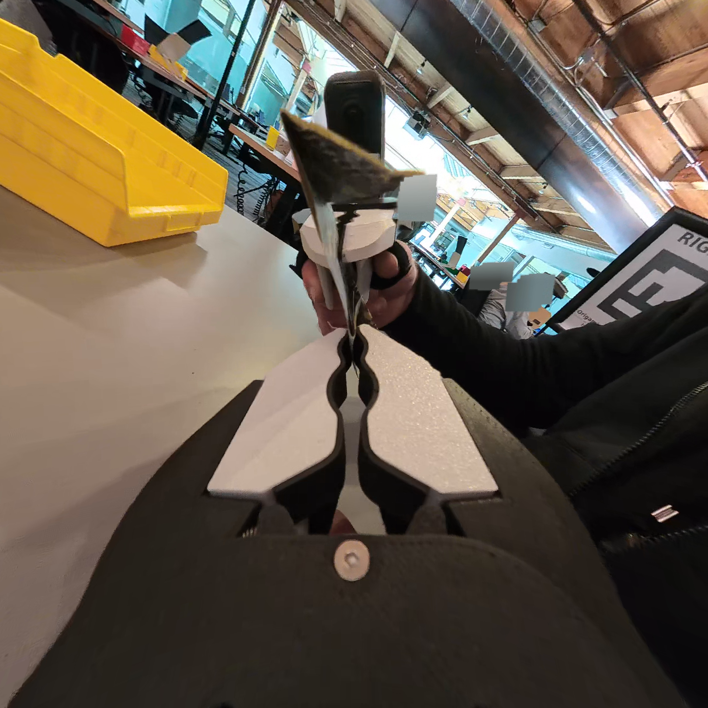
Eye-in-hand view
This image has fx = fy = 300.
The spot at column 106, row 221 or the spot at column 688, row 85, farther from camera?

spot at column 688, row 85

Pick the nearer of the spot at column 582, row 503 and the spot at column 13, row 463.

spot at column 13, row 463

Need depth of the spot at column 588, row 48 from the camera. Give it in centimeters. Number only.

287.4

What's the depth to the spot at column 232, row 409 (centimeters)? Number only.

8.3

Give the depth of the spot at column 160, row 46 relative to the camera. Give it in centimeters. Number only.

258.2

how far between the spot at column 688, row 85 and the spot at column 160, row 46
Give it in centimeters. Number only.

444.4

